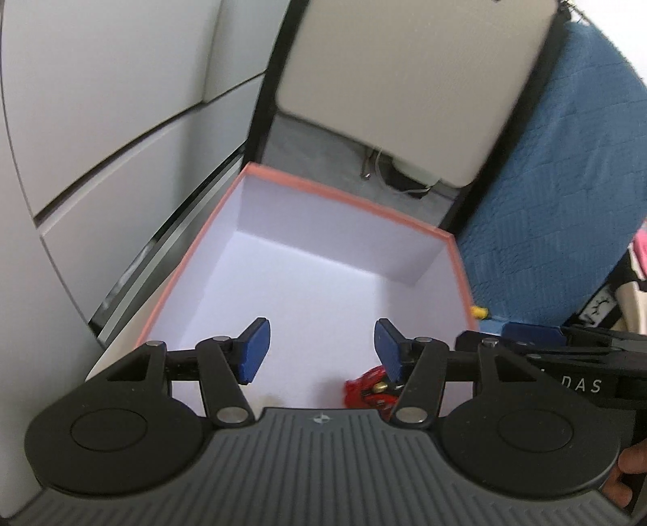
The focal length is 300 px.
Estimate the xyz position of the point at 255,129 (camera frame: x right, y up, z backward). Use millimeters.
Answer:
(-99, 194, -405)

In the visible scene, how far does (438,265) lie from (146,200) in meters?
0.47

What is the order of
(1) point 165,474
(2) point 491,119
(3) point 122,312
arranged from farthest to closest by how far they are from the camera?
(3) point 122,312 > (2) point 491,119 > (1) point 165,474

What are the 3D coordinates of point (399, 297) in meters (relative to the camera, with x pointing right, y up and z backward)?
(0.119, -0.055, -0.470)

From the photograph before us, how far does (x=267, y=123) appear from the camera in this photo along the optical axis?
405 mm

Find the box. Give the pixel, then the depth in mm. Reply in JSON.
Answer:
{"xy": [432, 260], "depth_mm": 446}

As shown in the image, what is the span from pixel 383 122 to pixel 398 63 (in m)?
0.08

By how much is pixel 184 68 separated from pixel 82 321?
40.3 centimetres

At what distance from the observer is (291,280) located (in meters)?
0.43

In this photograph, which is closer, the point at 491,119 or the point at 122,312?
the point at 491,119

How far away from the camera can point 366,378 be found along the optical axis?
28.2cm

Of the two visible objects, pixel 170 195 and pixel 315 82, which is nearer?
pixel 315 82

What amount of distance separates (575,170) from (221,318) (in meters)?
0.54

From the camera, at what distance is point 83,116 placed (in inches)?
8.51

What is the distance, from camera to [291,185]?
389 mm

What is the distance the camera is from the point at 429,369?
82 millimetres

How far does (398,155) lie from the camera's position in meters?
0.39

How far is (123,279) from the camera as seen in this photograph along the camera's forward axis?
0.44m
